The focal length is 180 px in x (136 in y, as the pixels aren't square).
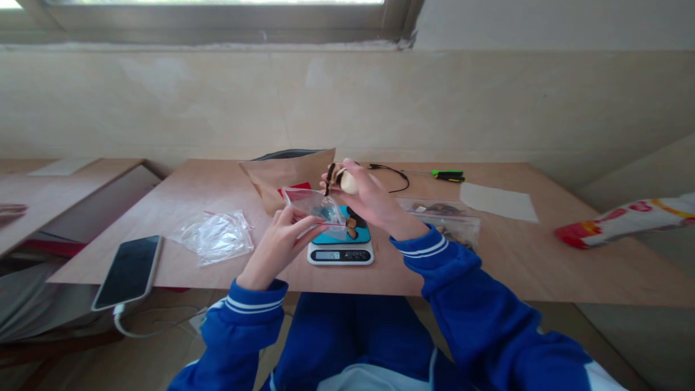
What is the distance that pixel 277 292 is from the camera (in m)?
0.234

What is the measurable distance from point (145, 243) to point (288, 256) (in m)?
0.380

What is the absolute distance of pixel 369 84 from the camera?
0.464m

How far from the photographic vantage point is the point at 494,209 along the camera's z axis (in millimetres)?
520

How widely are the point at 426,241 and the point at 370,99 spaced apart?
49.1 centimetres

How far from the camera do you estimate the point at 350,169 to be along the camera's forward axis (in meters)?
0.215

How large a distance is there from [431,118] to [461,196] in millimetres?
303

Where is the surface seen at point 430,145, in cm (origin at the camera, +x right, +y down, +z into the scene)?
(25.1, -20.5, 59.0)

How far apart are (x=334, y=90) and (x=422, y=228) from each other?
489 mm

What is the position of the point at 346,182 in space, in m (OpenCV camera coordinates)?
(-0.002, -0.023, 0.235)

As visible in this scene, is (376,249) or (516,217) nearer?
(376,249)

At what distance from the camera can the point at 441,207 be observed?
448 millimetres

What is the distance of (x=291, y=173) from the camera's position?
32.6cm

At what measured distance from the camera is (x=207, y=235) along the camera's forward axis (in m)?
0.387

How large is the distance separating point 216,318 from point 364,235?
279 mm

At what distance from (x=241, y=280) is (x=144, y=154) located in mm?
800

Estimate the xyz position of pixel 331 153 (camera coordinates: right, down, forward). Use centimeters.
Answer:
(-3.2, -10.4, 33.8)

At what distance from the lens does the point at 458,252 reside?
0.233 metres

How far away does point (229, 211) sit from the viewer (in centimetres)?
45.4
